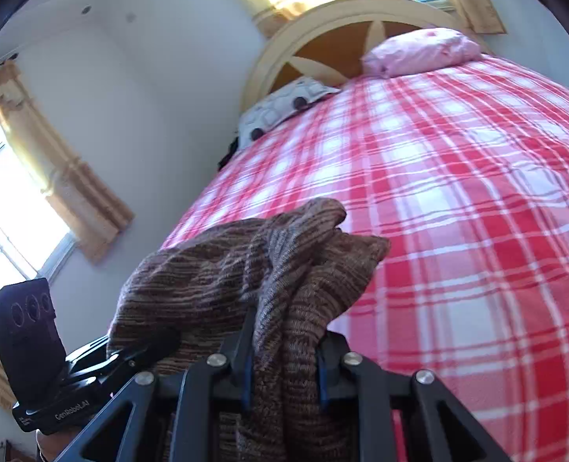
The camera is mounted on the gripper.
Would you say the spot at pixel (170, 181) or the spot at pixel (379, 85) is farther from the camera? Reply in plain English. Of the spot at pixel (170, 181) and the spot at pixel (379, 85), the one farther from the camera is the spot at pixel (170, 181).
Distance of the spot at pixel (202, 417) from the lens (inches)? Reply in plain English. In camera coordinates, the spot at pixel (202, 417) has a depth of 2.0 in.
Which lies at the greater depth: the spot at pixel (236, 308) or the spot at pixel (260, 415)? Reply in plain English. Ranking the spot at pixel (236, 308) and the spot at pixel (260, 415) by depth, the farther comes out as the spot at pixel (236, 308).
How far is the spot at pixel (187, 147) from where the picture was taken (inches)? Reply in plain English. Seen from the camera, the spot at pixel (187, 147) lies at a depth of 73.8 in.
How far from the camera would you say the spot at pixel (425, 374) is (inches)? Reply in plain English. The estimated depth of the spot at pixel (425, 374) from the camera is 2.6 in.
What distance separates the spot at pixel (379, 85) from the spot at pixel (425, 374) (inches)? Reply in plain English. As the crow flies, the spot at pixel (379, 85) to the spot at pixel (425, 374) is 44.3 in.
